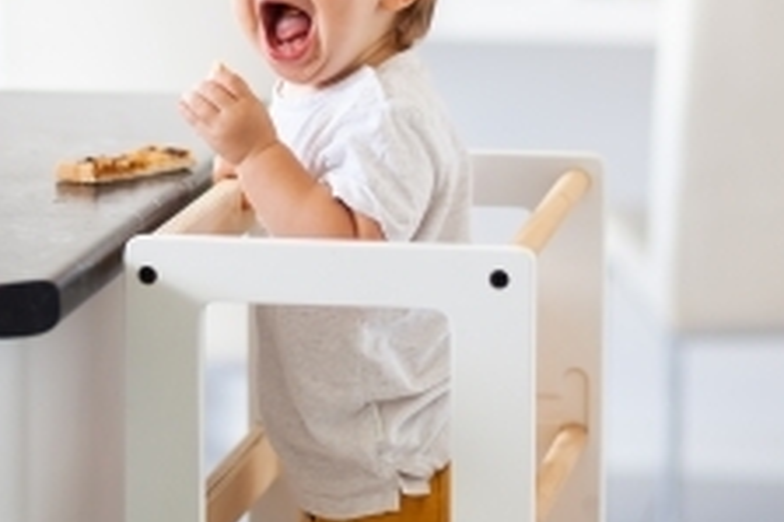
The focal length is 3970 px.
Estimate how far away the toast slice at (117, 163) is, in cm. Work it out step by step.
Edge pixels: (56, 177), (192, 153)
Physical size: about 9.3 cm
Apparent size = sqrt((192 - 56)^2 + (177 - 153)^2) = 138 px
Distance from the camera = focal length * physical size / apparent size = 3970 * 9.3 / 138 = 267.5 cm
